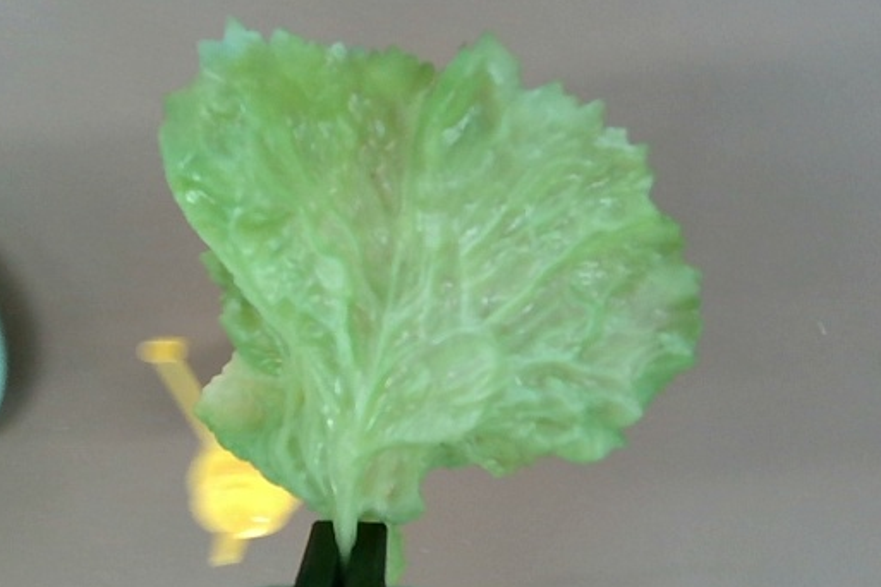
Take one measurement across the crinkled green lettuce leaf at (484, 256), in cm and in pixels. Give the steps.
Physical span ≈ 9.0 cm
Opposite edges: (224, 294), (678, 228)
Apparent span = √((678 − 224)² + (294 − 228)²) = 459 px
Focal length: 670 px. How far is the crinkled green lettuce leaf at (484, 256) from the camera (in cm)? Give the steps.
Depth = focal length × physical span ÷ apparent span = 670 × 9.0 ÷ 459 = 13.1 cm
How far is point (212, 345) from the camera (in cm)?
43.1
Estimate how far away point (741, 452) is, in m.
0.472
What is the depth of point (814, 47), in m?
0.358
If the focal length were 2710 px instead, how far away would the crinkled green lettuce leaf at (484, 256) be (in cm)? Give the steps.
Depth = focal length × physical span ÷ apparent span = 2710 × 9.0 ÷ 459 = 53.1 cm
